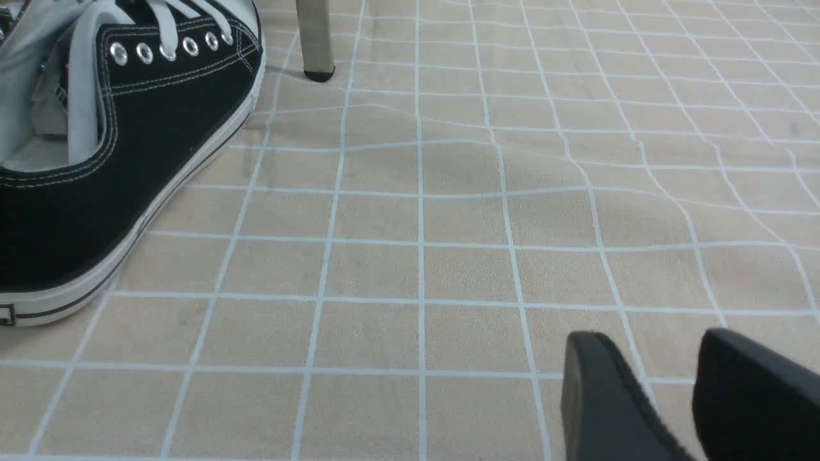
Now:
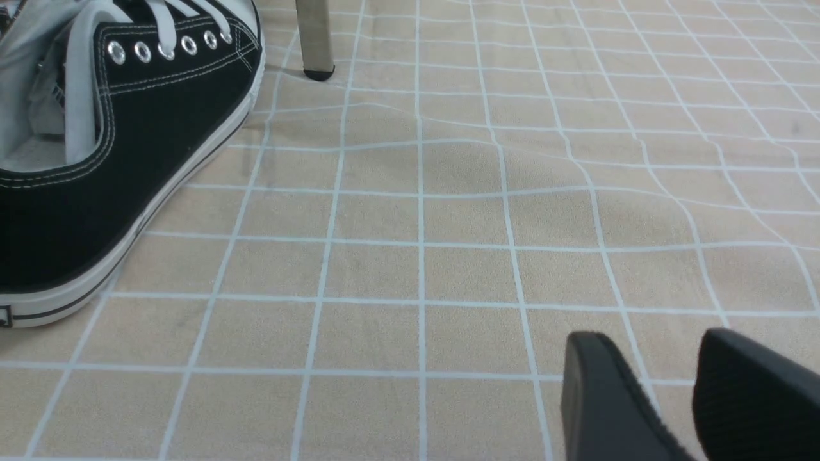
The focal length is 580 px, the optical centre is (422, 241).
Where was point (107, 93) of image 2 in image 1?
[110, 94]
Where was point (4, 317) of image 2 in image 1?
[7, 316]
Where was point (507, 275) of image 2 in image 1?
[506, 275]
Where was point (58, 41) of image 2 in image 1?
[61, 42]
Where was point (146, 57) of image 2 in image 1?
[148, 59]
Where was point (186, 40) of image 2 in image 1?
[187, 41]
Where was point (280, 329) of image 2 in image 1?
[281, 328]
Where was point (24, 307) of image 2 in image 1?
[27, 305]
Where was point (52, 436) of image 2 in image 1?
[54, 434]
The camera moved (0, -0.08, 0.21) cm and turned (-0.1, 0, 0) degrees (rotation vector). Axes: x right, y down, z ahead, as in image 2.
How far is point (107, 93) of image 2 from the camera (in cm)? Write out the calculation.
In image 1: (110, 94)
Lens distortion: small
Without the rotation = (110, 94) rotated by (0.1, 0, 0) degrees = (110, 93)
Shift in x = 110 − 107 = 3 px, too small to triangulate
Depth by eye ≈ 26.2 cm
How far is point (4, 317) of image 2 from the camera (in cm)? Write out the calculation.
In image 1: (7, 316)
Lens distortion: small
Without the rotation = (7, 316) rotated by (0.1, 0, 0) degrees = (7, 315)
Shift in x = 7 − 4 = 3 px, too small to triangulate
Depth by eye ≈ 23.2 cm
